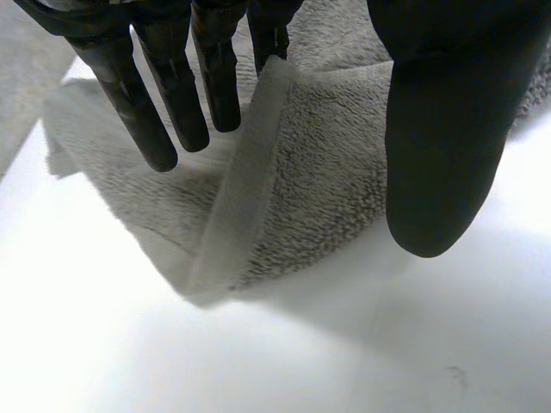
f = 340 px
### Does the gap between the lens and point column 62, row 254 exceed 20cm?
Yep.

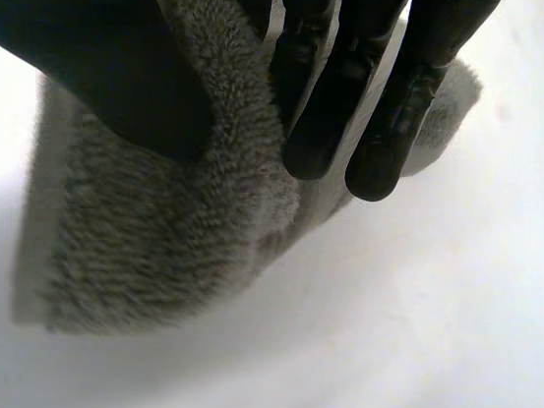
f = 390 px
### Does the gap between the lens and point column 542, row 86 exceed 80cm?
Nope.

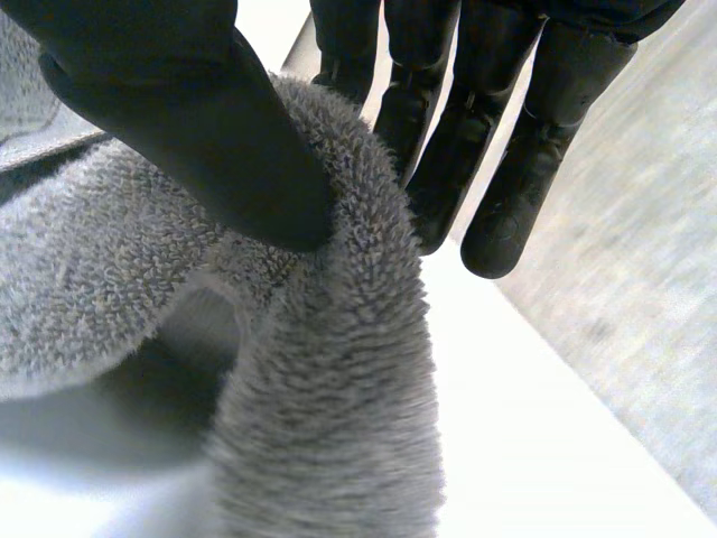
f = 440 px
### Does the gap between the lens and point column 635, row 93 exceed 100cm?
Nope.

